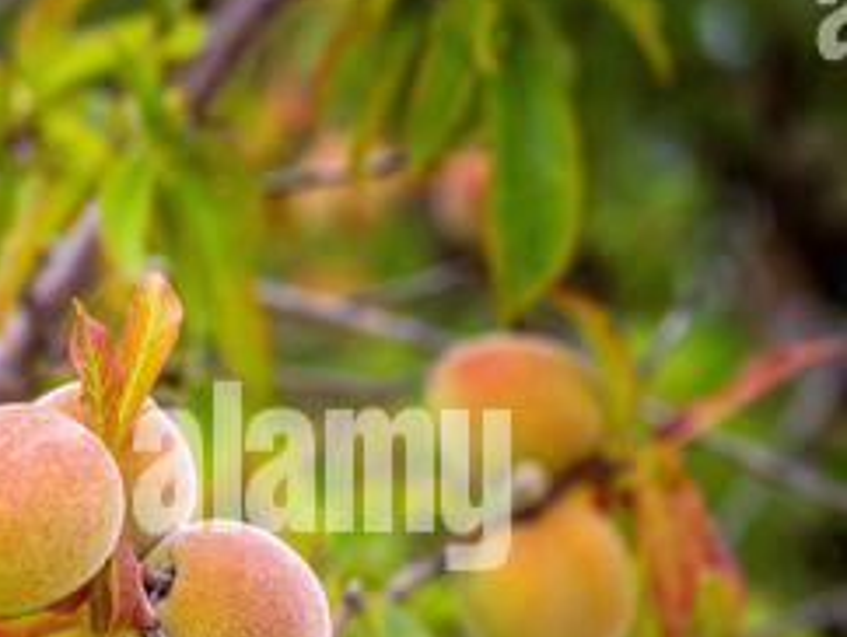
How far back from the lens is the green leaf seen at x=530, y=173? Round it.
41 inches
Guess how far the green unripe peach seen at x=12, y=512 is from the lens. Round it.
26 inches
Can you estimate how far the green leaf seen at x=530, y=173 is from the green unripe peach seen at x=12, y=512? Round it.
16 inches
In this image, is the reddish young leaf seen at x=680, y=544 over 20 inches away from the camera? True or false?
true
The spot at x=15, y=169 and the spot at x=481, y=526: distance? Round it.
7 inches
